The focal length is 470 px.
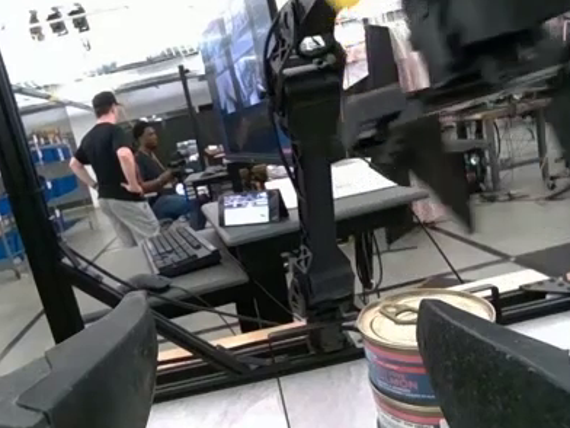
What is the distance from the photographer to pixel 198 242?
120.7cm

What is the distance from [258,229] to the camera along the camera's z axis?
1010 mm

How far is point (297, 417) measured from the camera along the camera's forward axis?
0.578m

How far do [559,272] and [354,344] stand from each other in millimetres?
2654

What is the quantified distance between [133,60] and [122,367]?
15.799 feet

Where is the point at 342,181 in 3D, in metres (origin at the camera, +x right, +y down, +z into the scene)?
(0.146, -0.084, 1.246)

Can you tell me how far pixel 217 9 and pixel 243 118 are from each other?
0.276 metres

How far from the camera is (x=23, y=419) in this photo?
2.06 inches

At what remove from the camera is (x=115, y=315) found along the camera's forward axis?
0.296ft

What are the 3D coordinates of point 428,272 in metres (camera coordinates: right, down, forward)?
(0.962, 0.402, 3.266)

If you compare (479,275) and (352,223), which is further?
(479,275)

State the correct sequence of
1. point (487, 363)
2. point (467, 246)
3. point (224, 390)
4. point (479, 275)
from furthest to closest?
point (467, 246) → point (479, 275) → point (224, 390) → point (487, 363)

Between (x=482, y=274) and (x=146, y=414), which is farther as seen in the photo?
(x=482, y=274)

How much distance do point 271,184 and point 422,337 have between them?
114.2 centimetres

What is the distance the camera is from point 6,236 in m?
4.724

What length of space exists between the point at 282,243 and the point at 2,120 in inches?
22.30

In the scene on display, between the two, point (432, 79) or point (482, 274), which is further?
point (482, 274)

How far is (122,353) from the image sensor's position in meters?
0.079

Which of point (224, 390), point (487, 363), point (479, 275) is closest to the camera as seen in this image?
point (487, 363)

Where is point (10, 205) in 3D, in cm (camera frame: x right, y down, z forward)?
(-35.6, -1.1, 58.4)

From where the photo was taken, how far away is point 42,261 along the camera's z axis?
603 mm

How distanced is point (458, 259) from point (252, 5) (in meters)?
2.851

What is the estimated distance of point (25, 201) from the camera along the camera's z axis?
587 millimetres
